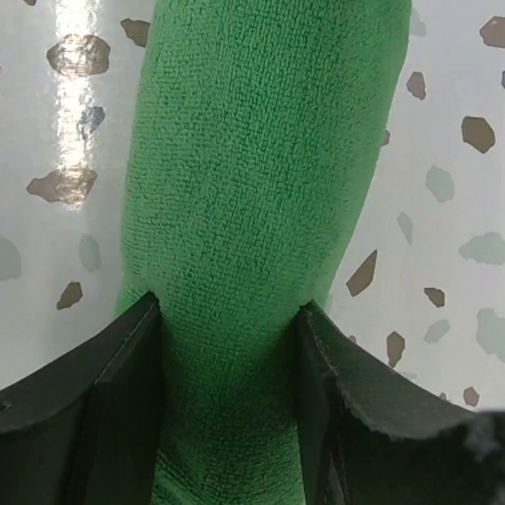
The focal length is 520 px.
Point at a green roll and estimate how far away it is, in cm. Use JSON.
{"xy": [269, 120], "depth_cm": 11.4}
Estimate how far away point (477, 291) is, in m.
0.200
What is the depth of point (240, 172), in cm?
11.6
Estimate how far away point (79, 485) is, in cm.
6.7
